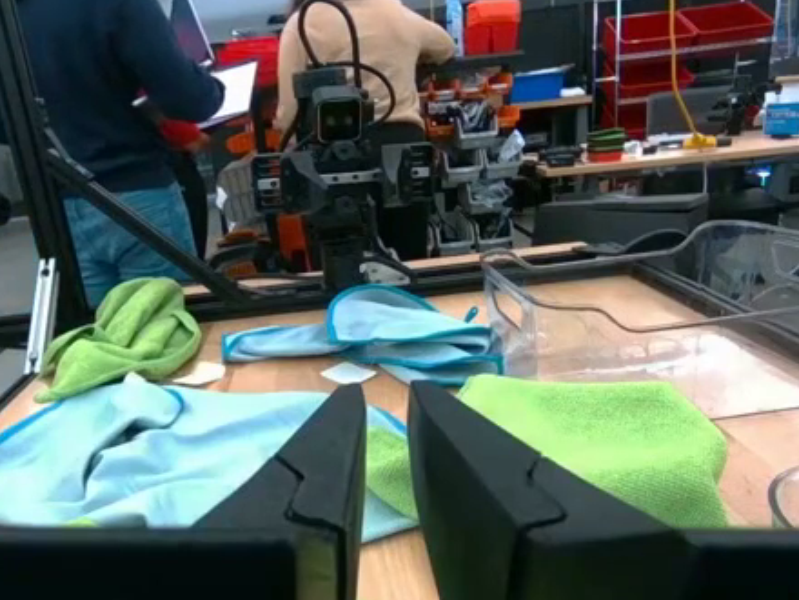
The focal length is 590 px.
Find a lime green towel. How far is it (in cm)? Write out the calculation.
Position in the image: (144, 337)
Edges: (48, 350), (192, 319)
Apparent size = sqrt((192 - 48)**2 + (350 - 319)**2) = 147 px
True size ~ 15.8 cm
Distance = focal length * true size / apparent size = 590 * 15.8 / 147 = 63.4 cm
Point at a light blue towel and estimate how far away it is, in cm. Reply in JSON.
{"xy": [131, 457], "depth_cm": 42.2}
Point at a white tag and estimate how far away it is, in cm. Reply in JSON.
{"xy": [207, 371], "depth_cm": 61.0}
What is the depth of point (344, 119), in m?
0.614
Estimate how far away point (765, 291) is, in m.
0.523
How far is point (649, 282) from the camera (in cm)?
70.9
